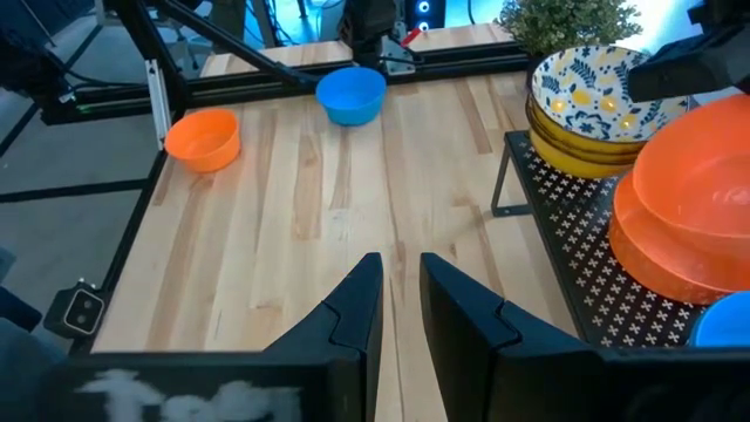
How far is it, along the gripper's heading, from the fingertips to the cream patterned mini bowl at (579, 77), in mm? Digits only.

287

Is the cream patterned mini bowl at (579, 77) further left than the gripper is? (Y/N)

N

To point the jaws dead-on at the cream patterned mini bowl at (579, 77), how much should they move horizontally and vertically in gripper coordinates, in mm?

186 right, then 46 up

